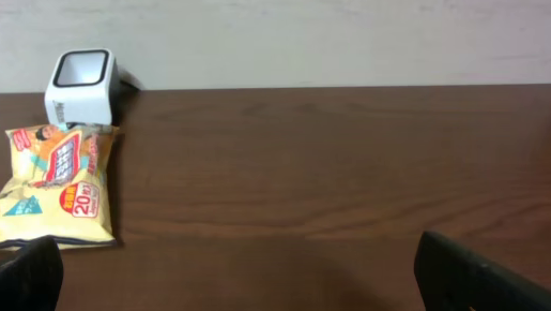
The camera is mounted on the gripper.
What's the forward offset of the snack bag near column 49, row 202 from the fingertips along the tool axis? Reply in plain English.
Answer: Depth-wise, along the approach, the snack bag near column 49, row 202 lies in front of the fingers by 178 mm.
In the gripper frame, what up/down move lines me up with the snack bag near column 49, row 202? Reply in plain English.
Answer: The up/down offset of the snack bag near column 49, row 202 from the tool axis, in gripper coordinates, is 100 mm down.
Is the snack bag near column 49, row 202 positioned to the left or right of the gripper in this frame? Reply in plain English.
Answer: In the photo, the snack bag near column 49, row 202 is found to the left of the gripper.
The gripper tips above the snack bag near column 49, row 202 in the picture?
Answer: No.
